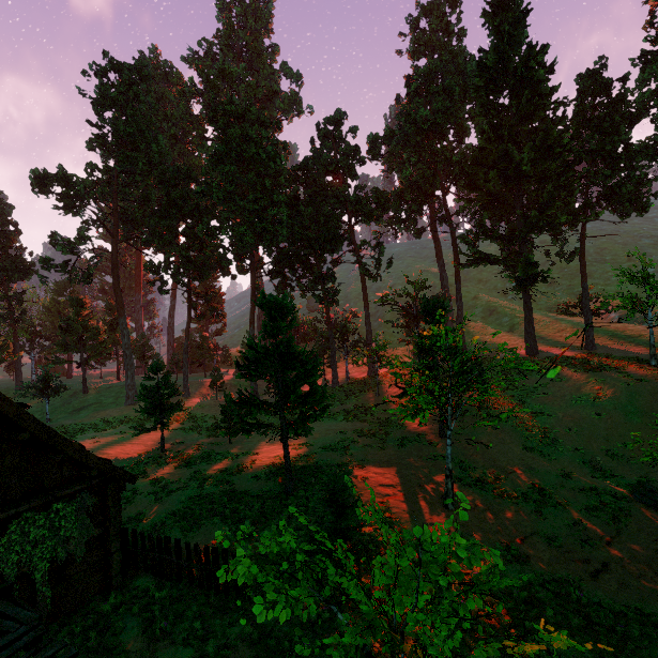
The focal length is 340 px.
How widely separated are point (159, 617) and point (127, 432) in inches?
884

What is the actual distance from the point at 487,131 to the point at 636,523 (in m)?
29.5

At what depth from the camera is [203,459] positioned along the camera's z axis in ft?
69.0

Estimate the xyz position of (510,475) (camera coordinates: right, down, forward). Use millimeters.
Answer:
(8823, 7115, 16494)

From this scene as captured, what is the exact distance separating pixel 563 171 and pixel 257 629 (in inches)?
1446

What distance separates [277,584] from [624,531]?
574 inches

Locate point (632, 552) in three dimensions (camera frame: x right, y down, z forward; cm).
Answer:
(1025, 755, 1144)

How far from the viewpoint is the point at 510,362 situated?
11.5 m

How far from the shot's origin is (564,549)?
11.8 m

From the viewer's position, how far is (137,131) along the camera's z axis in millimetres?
34962

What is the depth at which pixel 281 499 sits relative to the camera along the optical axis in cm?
1462

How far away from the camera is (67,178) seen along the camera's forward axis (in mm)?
31964

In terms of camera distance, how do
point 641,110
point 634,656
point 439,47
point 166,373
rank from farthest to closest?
point 439,47 > point 641,110 > point 166,373 > point 634,656

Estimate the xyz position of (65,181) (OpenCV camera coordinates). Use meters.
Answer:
(-24.73, -13.86, 32.40)

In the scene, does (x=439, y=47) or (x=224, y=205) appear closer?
(x=224, y=205)

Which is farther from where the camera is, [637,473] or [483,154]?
[483,154]

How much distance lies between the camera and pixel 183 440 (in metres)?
26.0

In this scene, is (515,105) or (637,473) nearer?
(637,473)

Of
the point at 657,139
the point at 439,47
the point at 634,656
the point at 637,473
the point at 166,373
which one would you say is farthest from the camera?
the point at 439,47

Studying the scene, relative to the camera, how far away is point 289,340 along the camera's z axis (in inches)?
548

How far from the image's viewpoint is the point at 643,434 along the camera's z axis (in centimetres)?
1870

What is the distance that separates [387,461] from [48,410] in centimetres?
3664

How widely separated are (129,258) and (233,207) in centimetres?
4756
